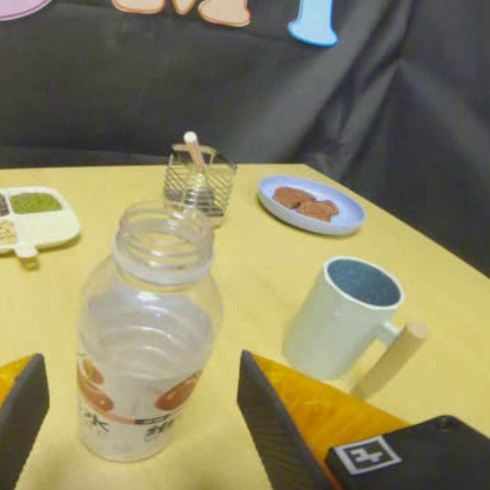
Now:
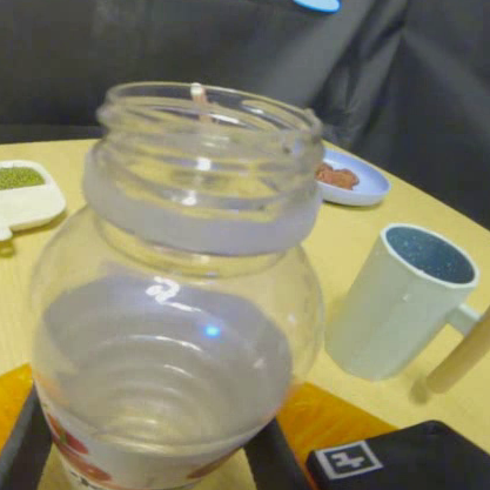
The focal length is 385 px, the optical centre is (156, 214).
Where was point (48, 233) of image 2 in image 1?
[68, 253]
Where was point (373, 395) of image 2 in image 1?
hidden
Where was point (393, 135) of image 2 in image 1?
[384, 163]
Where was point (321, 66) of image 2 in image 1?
[317, 97]
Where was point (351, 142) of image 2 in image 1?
[342, 171]
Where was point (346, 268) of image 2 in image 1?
[310, 289]
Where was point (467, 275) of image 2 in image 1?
[392, 300]
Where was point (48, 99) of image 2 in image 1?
[64, 125]
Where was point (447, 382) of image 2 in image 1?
[377, 386]
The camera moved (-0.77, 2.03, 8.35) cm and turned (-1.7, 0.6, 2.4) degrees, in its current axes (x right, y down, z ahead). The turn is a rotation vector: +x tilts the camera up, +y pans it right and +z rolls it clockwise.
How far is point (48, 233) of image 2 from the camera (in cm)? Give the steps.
In image 1: (68, 253)
Lens distortion: too large to triangulate
Depth by eye ≈ 34.3 cm
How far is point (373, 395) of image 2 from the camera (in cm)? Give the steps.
In image 1: hidden, so can't triangulate
Depth by eye ≈ 21.4 cm
